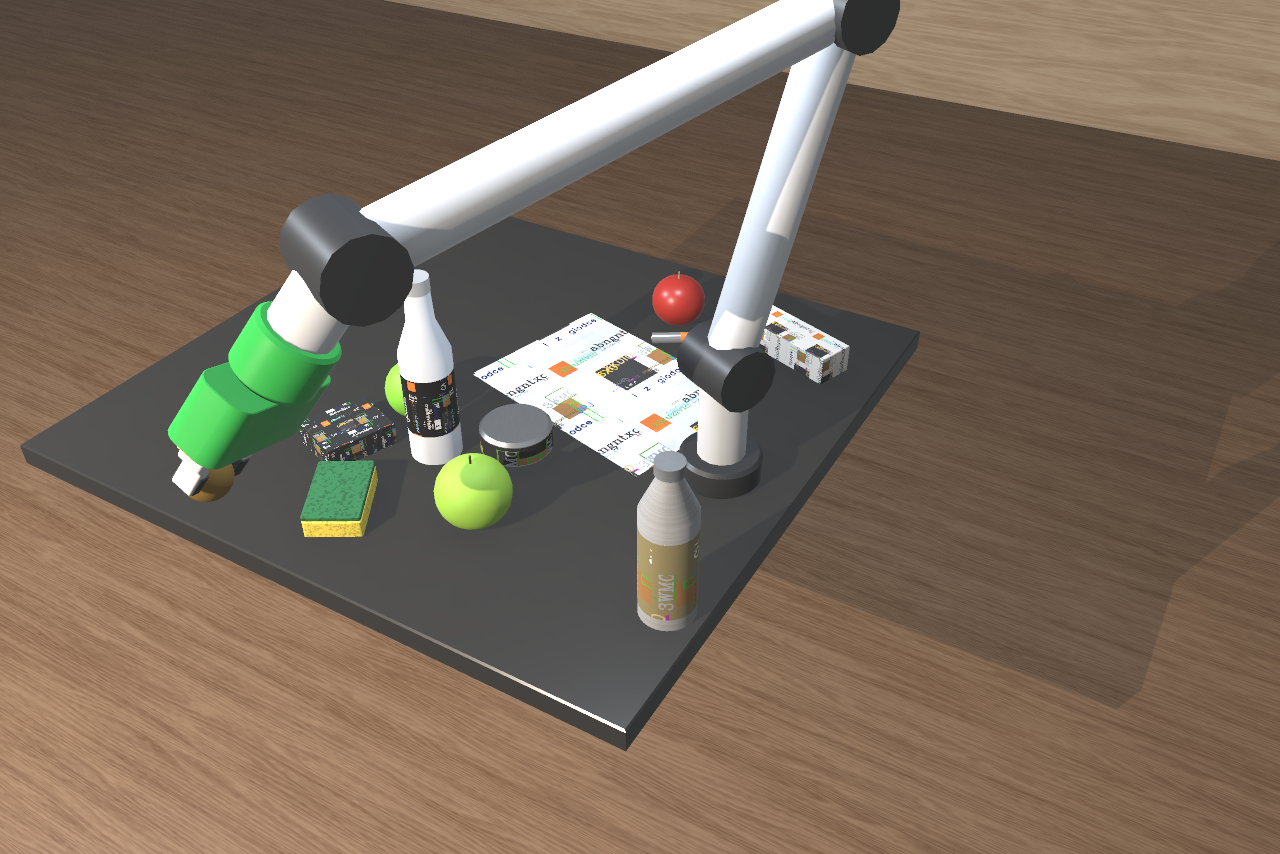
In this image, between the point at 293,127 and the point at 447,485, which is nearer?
the point at 447,485

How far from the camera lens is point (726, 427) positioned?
4.148 feet

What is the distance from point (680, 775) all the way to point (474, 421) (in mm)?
729

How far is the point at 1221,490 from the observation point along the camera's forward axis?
2374mm

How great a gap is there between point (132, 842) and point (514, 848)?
0.564 metres

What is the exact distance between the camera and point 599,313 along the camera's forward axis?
162.0 centimetres

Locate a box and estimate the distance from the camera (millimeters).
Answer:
(803, 347), 1482 millimeters

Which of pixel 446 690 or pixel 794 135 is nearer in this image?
pixel 794 135

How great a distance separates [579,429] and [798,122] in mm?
472

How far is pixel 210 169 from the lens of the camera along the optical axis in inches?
141.84

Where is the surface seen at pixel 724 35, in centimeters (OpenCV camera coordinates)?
(7.2, -33.5, 100.4)

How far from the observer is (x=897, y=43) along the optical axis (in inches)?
158.34

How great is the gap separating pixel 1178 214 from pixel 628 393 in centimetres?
251.6

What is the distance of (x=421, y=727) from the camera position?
189.6 cm

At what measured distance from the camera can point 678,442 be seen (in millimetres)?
1386

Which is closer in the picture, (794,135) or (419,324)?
(794,135)

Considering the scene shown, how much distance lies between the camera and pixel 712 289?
1.673 metres

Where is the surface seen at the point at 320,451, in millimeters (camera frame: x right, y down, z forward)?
(-367, 28, 1345)
